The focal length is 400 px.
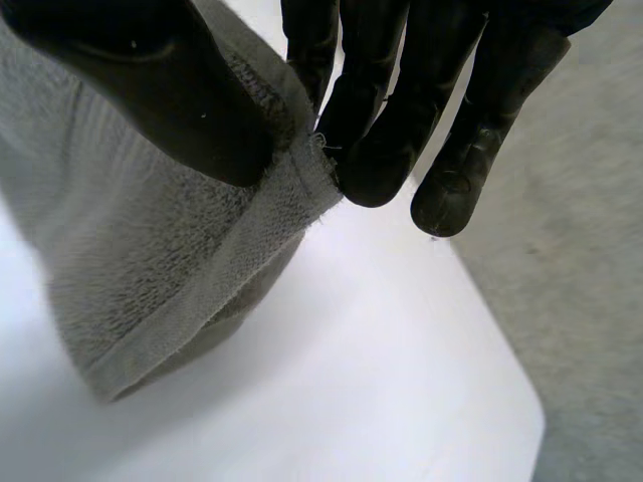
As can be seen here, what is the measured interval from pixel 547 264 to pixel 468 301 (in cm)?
12.6

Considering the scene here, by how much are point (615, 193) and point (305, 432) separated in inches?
19.83

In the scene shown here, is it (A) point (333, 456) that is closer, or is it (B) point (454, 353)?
(A) point (333, 456)

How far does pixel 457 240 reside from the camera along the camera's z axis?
663 mm

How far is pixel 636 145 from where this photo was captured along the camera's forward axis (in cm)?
50.6

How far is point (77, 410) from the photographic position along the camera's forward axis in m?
0.237

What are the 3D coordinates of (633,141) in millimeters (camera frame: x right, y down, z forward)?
(408, -125, 507)

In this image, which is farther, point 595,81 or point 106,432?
point 595,81

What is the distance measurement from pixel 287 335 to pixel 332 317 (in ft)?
0.228

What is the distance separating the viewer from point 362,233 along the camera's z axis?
1.738 ft

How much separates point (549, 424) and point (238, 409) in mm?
554

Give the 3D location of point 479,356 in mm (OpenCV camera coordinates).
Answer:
(235, 173, 572)

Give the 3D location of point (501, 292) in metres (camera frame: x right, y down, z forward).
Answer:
(0.297, 0.089, 0.636)

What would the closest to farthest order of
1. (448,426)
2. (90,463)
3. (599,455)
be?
(90,463), (448,426), (599,455)

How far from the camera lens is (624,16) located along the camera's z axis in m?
0.495

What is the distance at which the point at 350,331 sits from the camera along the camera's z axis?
0.440 meters

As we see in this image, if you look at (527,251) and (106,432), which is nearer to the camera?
(106,432)

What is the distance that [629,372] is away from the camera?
547mm

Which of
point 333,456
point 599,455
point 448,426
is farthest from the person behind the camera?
point 599,455

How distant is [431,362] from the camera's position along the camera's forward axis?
503 millimetres

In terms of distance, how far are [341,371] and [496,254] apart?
36.0cm

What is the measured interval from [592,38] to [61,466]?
0.704 meters

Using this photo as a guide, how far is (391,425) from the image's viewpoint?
1.380ft
